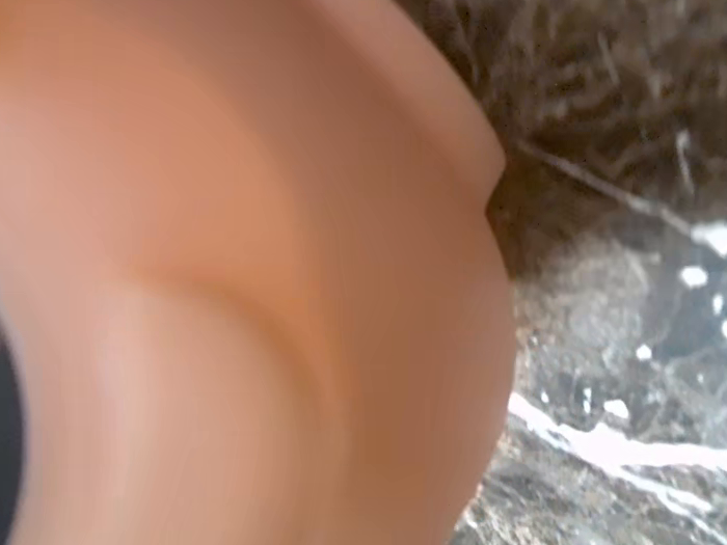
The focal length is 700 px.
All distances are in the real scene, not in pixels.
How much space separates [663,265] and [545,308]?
33 millimetres

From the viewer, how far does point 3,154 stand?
7.4 cm

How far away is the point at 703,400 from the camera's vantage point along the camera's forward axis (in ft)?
0.367

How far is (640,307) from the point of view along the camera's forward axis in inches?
4.42

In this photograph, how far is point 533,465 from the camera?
0.172 m

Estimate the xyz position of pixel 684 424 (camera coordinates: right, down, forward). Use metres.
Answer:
(0.058, 0.027, 0.120)

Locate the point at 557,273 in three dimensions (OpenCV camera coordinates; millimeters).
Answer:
(35, 0, 125)

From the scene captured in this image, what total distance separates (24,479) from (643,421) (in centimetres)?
9.8

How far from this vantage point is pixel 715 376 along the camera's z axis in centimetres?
10.7

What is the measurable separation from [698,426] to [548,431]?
4.5 cm

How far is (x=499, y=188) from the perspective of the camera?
125 millimetres

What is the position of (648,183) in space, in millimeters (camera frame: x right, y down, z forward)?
(42, -12, 97)

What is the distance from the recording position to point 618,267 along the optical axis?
0.111 m

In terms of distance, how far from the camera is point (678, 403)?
11.8 centimetres

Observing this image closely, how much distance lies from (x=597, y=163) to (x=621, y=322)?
0.100 feet

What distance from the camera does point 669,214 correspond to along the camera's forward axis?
0.317 feet
